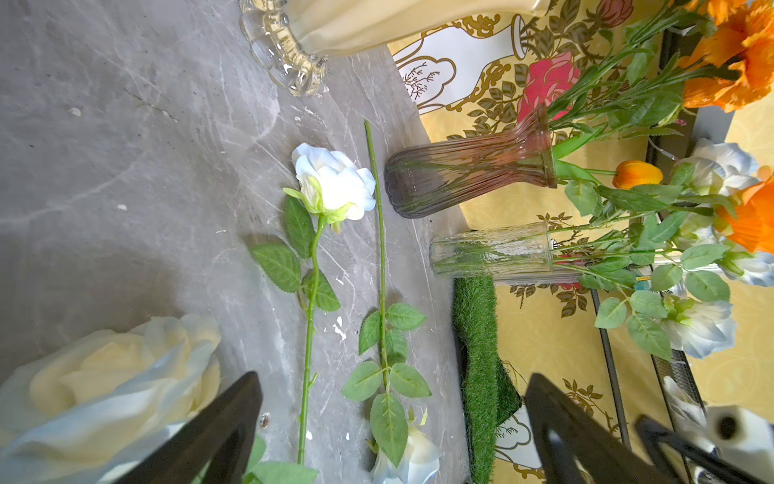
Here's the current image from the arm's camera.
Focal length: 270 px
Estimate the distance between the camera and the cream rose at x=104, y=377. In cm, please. 11.0
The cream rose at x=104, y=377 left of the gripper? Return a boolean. true
